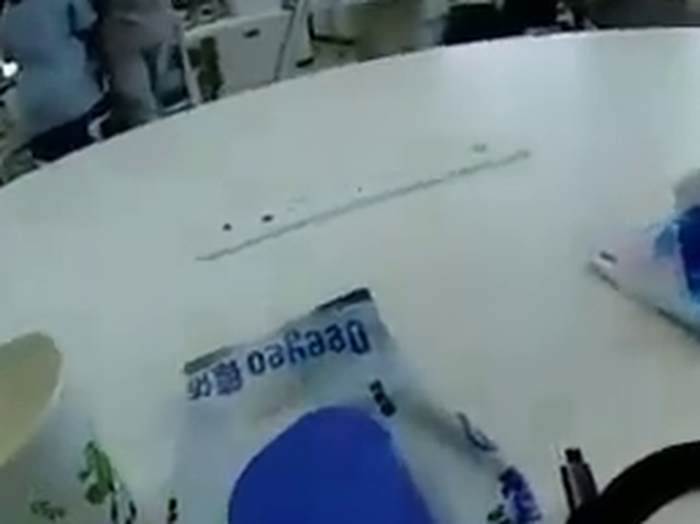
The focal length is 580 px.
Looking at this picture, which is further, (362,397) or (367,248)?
(367,248)

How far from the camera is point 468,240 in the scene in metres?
0.36

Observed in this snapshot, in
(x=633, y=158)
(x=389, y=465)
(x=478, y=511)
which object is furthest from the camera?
(x=633, y=158)

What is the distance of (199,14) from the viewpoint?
5.17 meters

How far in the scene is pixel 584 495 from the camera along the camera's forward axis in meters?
0.17

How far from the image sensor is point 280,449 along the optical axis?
22.1 centimetres

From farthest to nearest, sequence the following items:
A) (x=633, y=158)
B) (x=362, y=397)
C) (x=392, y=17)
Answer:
(x=392, y=17) > (x=633, y=158) > (x=362, y=397)

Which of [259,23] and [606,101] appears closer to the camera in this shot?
[606,101]

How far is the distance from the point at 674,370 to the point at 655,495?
7.6 cm

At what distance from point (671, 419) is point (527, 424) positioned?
0.06m

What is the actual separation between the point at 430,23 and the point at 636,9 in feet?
3.78

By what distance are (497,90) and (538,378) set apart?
53.1cm

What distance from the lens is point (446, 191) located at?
1.429 feet

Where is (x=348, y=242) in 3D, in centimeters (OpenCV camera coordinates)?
(-0.1, -1.3, 38.9)

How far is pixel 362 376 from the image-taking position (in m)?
0.25

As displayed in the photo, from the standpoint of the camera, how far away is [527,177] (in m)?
0.43

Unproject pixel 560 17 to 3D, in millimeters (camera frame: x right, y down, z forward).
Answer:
(930, -1214, 2489)

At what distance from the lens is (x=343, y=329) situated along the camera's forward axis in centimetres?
26.8

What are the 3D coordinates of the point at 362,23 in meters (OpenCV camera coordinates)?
(-0.010, -1.543, 3.549)

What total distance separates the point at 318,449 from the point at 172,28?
2.68m

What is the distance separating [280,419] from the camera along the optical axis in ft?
0.78

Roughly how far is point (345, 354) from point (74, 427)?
0.425 feet

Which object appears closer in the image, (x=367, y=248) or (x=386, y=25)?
(x=367, y=248)
